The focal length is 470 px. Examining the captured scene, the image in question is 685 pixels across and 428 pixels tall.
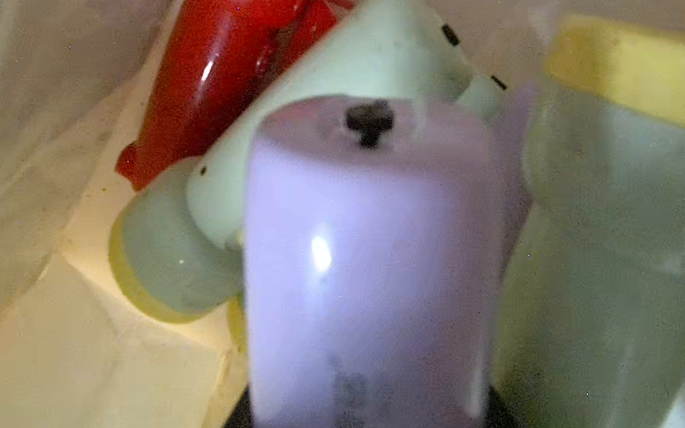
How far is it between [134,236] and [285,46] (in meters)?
0.079

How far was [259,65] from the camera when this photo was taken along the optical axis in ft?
0.526

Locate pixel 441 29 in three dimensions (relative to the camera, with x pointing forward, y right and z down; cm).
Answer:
(12.0, 2.7, -4.7)

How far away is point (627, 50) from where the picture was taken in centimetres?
6.6

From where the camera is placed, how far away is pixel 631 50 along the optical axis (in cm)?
6.6

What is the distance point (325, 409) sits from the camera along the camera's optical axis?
0.068m

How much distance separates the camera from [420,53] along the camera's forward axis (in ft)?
0.386

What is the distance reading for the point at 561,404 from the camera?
0.086 meters

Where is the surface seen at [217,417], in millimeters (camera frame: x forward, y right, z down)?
(232, -57, 84)

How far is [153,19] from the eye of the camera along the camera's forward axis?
0.542ft

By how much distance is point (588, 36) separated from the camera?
71 millimetres

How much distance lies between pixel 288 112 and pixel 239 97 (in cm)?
10.2

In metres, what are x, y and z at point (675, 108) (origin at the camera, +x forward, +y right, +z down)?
(0.065, 0.048, -0.014)

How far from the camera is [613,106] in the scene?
0.227 feet
